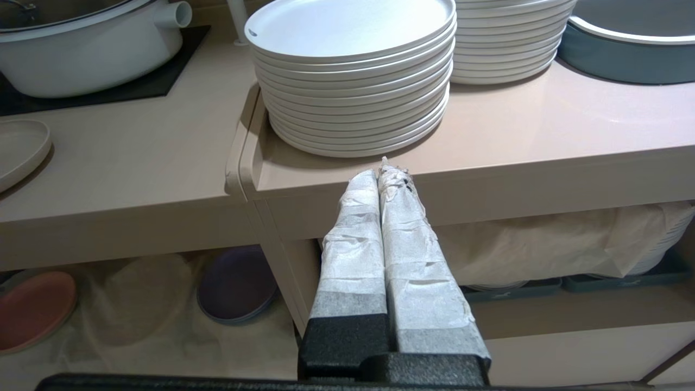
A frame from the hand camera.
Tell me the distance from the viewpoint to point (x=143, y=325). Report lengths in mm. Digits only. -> 757
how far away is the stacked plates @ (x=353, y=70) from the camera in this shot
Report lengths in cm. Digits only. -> 32.8
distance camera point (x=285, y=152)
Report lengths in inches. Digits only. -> 17.0
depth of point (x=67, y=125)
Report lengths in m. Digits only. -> 0.548
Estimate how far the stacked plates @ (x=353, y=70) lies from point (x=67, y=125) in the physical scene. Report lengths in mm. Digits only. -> 501
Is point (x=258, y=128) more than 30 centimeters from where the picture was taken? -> Yes
